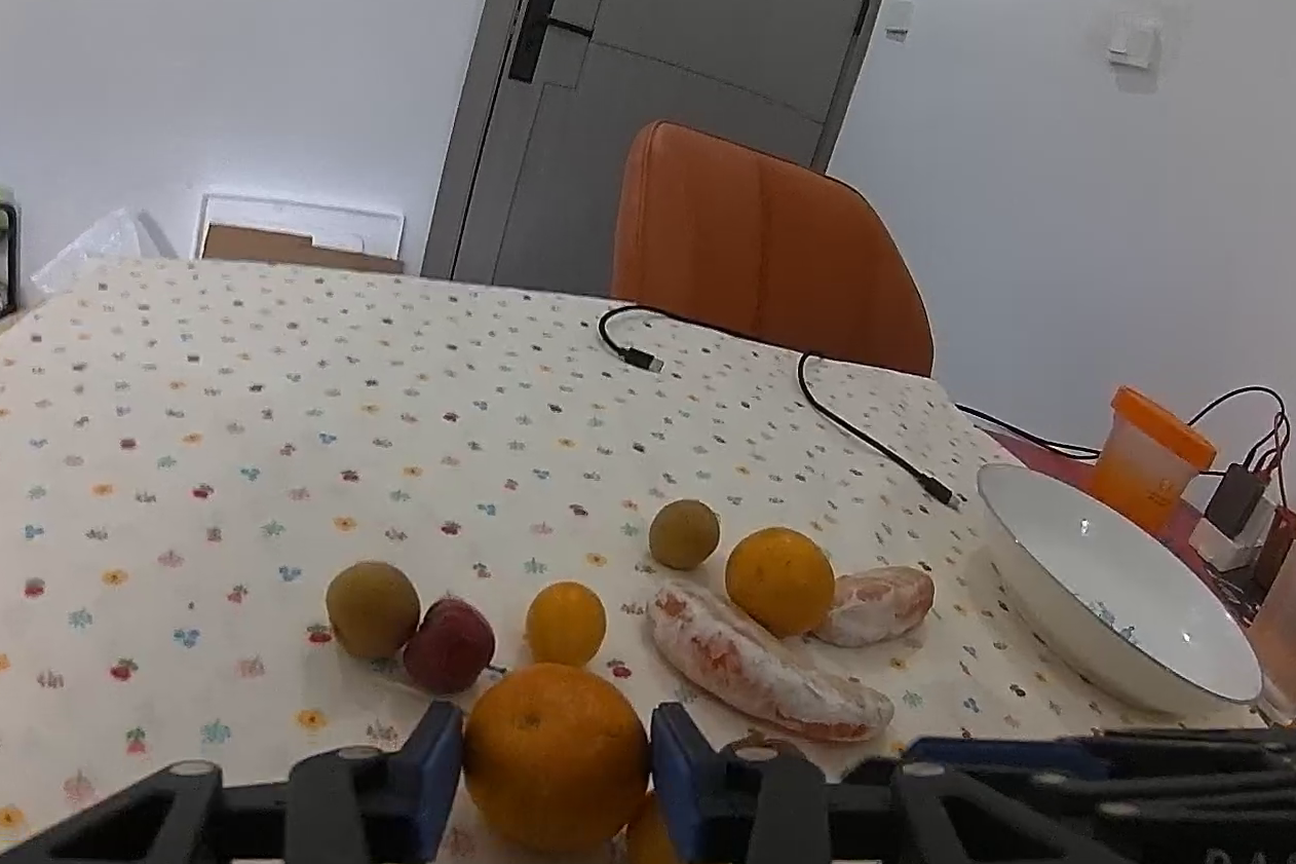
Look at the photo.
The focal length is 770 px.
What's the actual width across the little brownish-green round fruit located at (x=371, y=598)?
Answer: About 2.4 cm.
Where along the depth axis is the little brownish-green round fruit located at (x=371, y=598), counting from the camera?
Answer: About 19.3 cm.
